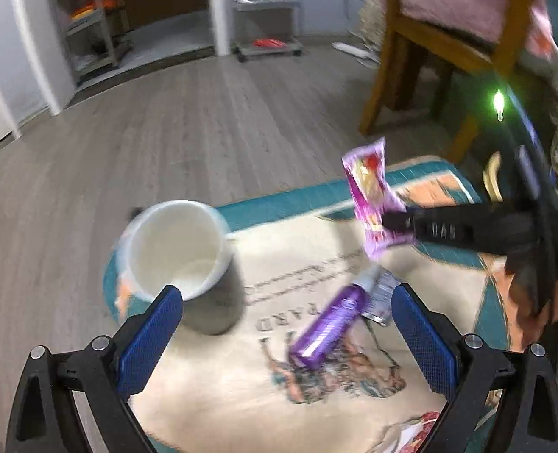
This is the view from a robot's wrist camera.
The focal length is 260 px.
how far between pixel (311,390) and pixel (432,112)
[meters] approximately 1.044 m
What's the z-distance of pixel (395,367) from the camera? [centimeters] approximately 21.3 cm
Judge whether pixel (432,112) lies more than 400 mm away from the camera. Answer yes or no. yes
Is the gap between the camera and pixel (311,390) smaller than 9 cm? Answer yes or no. no
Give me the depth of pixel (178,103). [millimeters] approximately 924 mm
